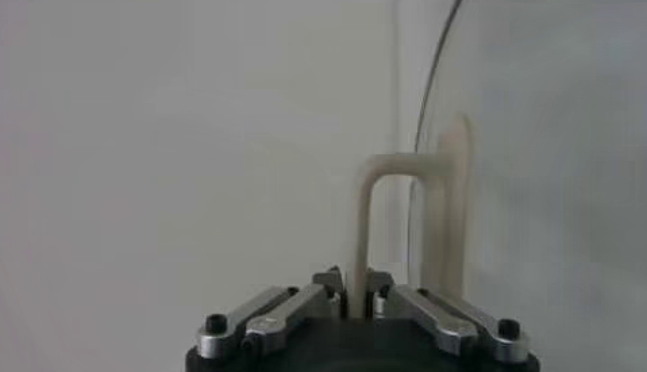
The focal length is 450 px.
1. Find the distance between point 49,346 and point 35,126. In cm, please. Roughly is fine. Tell me briefly.
Roughly 26 centimetres in a straight line.
2. the depth at point 49,346? In cm, please. Roughly is fine. Tell me briefly.
Maybe 55 centimetres.
3. From this vantage point, how far off is point 35,126? In cm, please. Roughly is fine. Tell me briefly.
Its depth is about 52 centimetres.
4. In this photo, does point 187,283 lie less than 130 centimetres from the point the shot was taken from? (yes/no)
yes
5. i need the depth for point 110,39
In cm, please. Roughly is fine. Tell me briefly.
52 centimetres, roughly.
6. how far away is point 395,46 from the camera in this shot
In cm, please. Roughly is fine. Tell me briefly.
55 centimetres or so.
7. What's the as-the-crow-flies distance from point 323,68 to point 187,283? In cm, please. Roughly is fine. Tell me briefly.
It comes to 32 centimetres.
